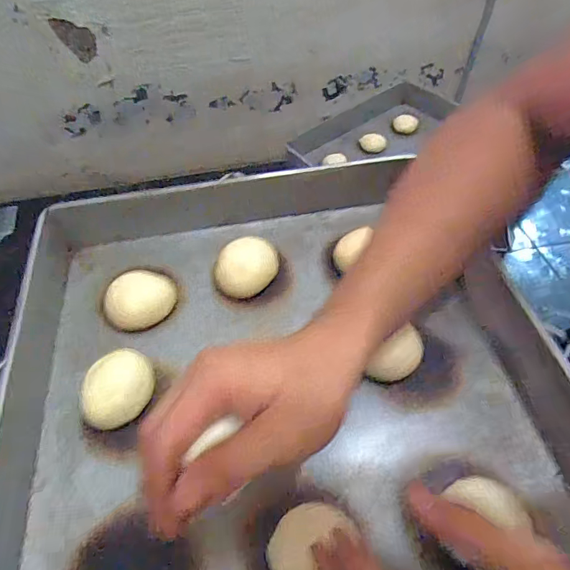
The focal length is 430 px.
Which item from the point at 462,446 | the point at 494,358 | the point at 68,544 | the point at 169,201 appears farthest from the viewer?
the point at 169,201

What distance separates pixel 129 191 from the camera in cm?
43.4

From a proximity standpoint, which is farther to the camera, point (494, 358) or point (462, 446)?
point (494, 358)

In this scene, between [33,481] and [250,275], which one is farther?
[250,275]

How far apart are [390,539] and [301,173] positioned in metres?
0.34

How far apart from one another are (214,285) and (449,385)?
0.23m

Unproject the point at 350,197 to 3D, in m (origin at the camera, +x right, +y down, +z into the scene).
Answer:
(0.074, -0.101, 0.501)

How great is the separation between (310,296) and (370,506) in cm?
19.0

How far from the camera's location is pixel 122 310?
409 mm

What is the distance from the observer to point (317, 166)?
18.03 inches

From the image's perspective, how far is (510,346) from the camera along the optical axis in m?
0.41

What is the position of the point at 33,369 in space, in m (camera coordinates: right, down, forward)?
(-0.281, 0.094, 0.465)

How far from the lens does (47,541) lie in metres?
0.30

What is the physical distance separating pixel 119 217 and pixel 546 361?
1.401 ft

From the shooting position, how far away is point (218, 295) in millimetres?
435

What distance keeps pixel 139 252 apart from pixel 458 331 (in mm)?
342

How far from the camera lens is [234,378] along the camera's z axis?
9.23 inches

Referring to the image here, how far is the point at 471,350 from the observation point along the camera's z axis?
0.41 meters

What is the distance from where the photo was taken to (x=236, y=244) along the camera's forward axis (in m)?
0.44

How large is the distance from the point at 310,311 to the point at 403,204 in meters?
0.15

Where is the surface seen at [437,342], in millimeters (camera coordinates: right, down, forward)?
(138, 51, 411)

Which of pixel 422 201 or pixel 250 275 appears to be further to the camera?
pixel 250 275

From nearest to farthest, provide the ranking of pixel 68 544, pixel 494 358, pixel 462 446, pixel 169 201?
1. pixel 68 544
2. pixel 462 446
3. pixel 494 358
4. pixel 169 201
